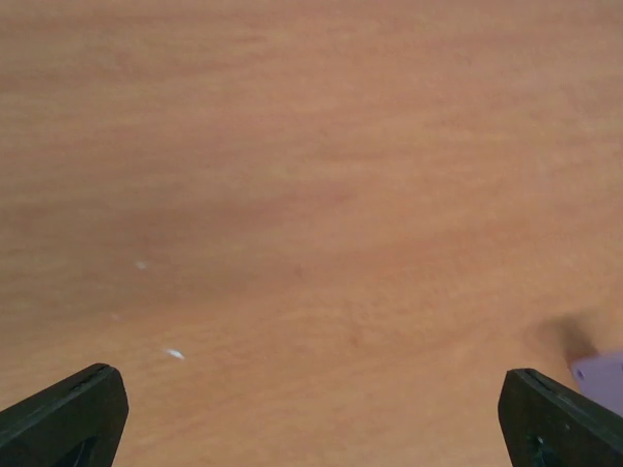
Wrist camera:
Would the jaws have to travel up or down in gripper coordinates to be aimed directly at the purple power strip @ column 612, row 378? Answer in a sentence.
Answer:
In the tool frame, the vertical direction toward the purple power strip @ column 612, row 378 is down.
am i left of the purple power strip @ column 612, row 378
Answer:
yes
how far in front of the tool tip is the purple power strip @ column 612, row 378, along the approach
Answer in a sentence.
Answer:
The remaining forward travel before the fingers are even with the purple power strip @ column 612, row 378 is 11.8 centimetres.
